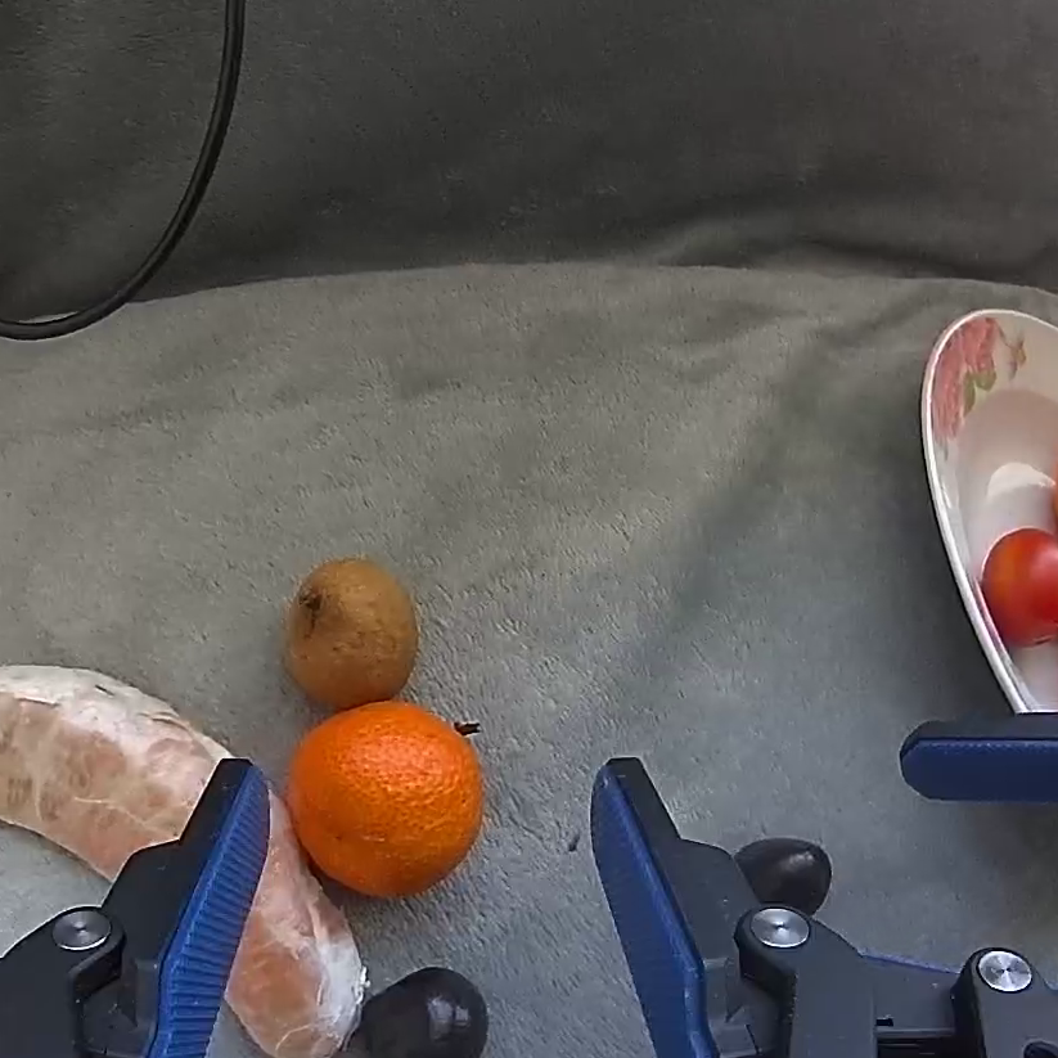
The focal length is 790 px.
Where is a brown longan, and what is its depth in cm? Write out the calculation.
Position in the image: (352, 630)
Endpoints: (284, 635), (419, 635)
Apparent size = 419 - 284 = 135 px
Actual size: about 2.6 cm
Distance from the camera = focal length * actual size / apparent size = 790 * 2.6 / 135 = 15.2 cm
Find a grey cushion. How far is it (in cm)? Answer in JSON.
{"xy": [575, 439], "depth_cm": 19.6}
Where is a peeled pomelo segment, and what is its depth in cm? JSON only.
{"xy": [86, 786], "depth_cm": 13.5}
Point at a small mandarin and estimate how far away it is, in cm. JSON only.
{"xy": [385, 798], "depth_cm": 13.1}
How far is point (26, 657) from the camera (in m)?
0.157
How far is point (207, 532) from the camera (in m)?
0.174
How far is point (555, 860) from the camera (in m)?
0.156
